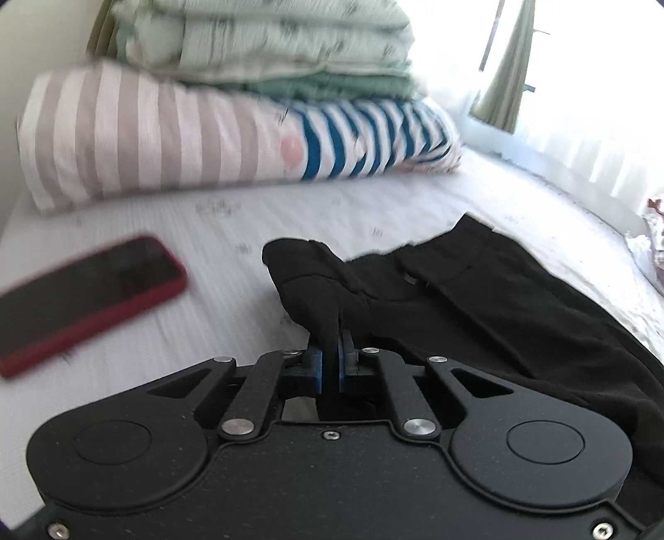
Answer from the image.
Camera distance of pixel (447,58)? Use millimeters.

1106

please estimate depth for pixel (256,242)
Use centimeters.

28.1

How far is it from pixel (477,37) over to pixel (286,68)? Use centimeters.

138.2

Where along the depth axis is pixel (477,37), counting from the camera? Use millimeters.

1114

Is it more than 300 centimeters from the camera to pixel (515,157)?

No

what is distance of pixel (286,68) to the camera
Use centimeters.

38.5

